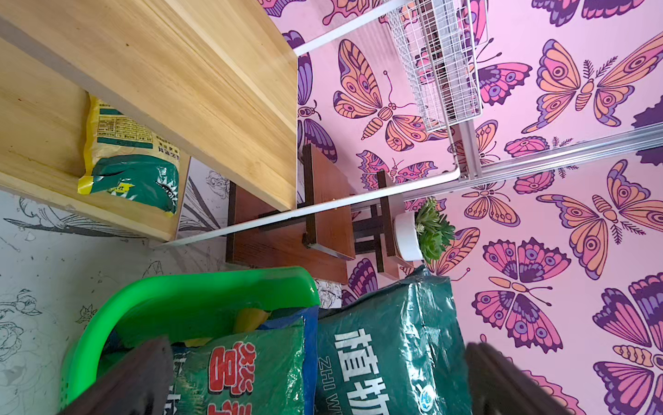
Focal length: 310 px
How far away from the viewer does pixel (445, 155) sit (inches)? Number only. 32.9
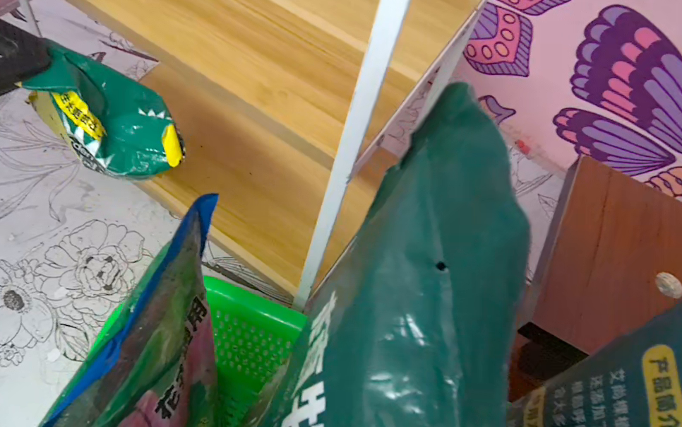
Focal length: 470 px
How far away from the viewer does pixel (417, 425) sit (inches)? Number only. 5.0
